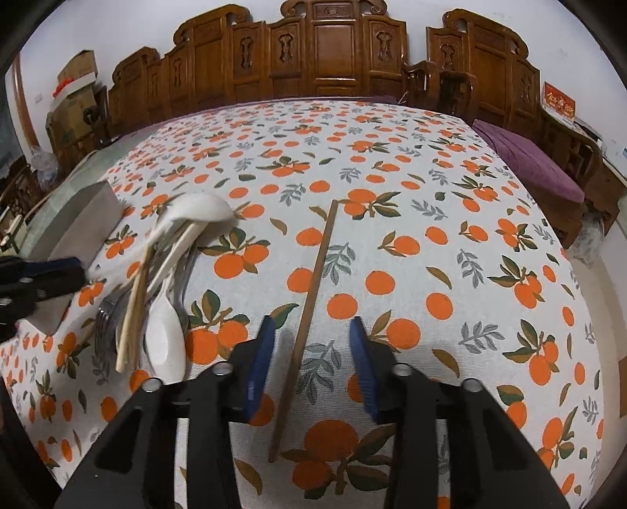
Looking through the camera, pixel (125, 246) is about 21.0 cm away.
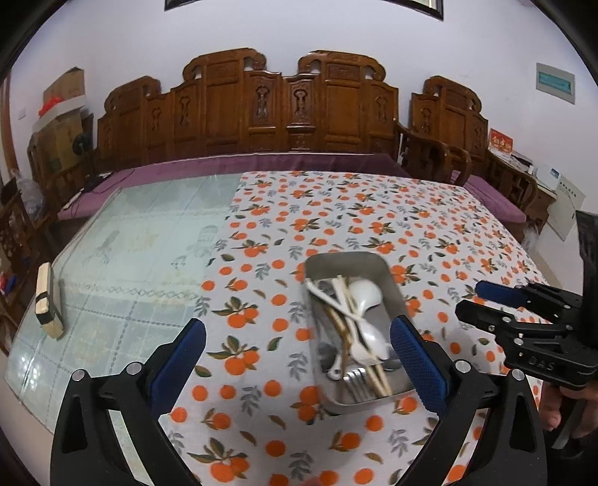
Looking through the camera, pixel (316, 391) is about 23.1 cm away.
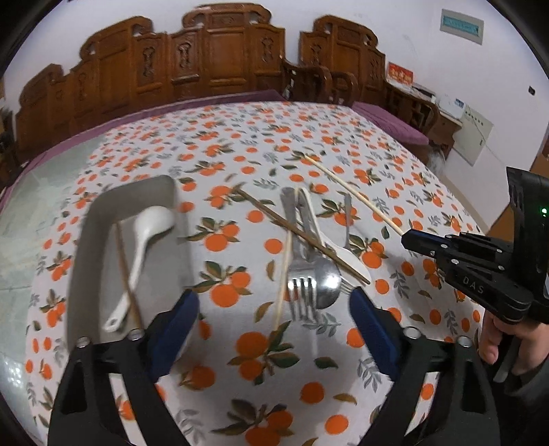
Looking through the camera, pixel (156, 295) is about 18.3 cm away.
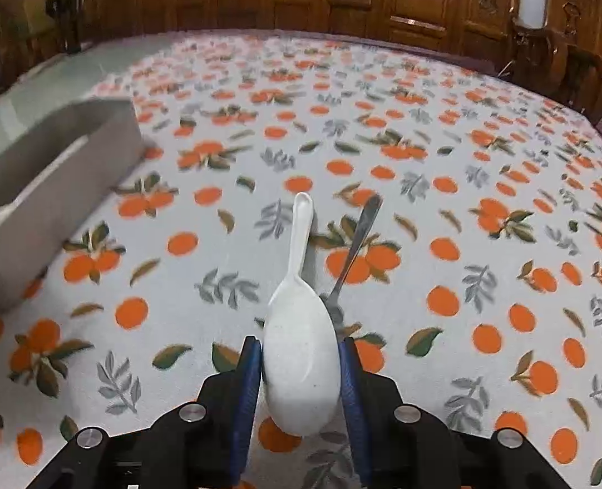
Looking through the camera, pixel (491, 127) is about 34.8 cm away.
